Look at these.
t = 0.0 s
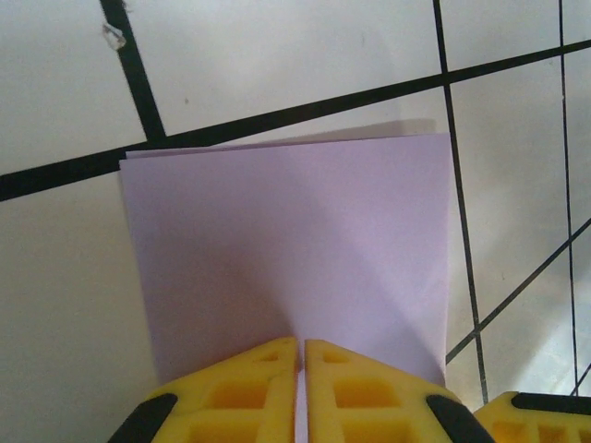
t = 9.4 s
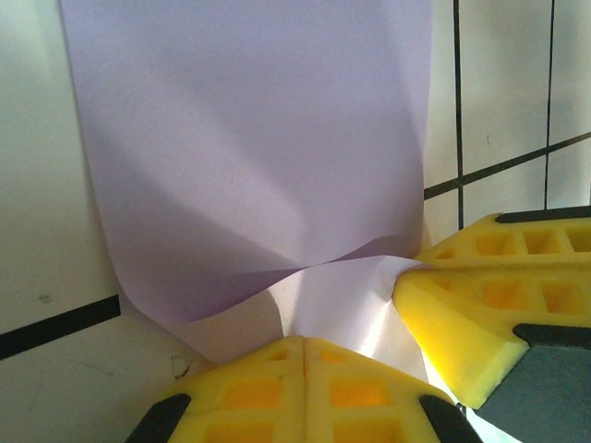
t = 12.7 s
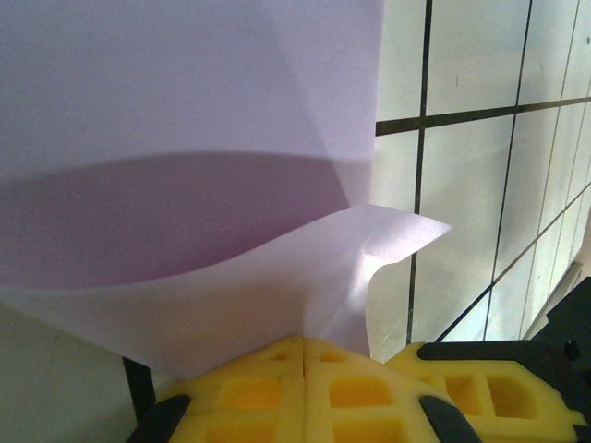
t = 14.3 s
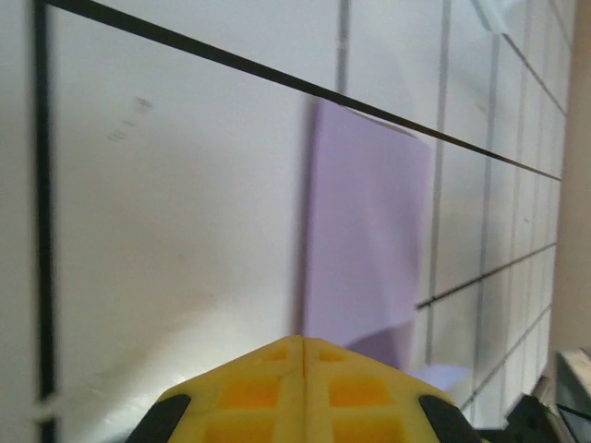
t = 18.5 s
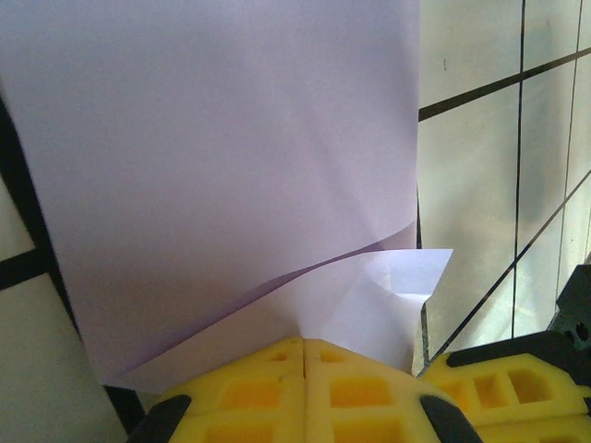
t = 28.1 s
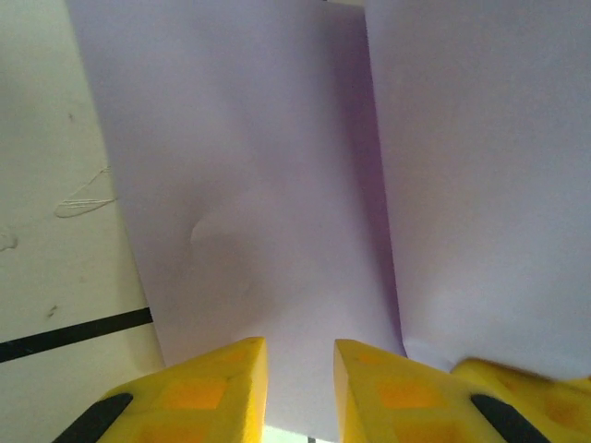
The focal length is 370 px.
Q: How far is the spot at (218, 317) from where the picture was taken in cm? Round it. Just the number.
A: 10
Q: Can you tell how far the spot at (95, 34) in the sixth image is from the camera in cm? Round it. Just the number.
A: 7
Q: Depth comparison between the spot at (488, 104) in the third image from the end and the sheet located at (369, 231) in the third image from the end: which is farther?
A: spot at (488, 104) in the third image from the end
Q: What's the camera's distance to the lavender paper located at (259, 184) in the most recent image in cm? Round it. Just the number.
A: 10
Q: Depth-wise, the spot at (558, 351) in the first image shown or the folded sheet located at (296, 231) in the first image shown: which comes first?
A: folded sheet located at (296, 231) in the first image shown
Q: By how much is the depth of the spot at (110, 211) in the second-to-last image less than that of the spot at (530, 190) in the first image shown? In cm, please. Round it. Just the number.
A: 11
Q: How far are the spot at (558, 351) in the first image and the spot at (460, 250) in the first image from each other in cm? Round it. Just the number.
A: 13
